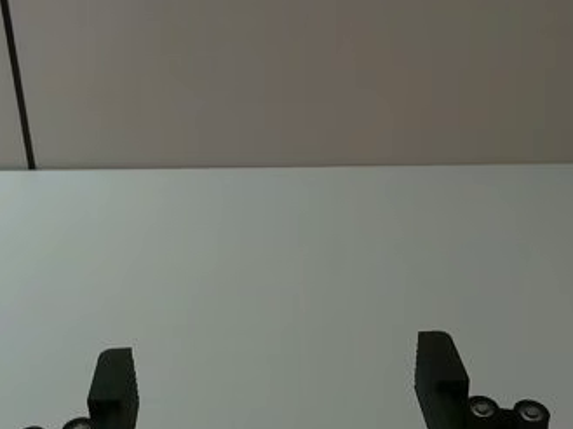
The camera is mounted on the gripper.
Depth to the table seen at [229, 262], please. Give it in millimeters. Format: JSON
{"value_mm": 396}
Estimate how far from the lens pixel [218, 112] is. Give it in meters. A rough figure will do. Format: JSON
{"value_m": 0.44}
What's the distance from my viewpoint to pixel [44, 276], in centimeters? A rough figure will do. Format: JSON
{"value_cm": 38}
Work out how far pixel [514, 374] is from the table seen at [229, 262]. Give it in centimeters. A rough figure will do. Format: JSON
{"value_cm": 16}
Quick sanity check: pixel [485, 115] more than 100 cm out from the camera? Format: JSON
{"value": false}
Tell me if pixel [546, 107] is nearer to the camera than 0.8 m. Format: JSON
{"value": true}
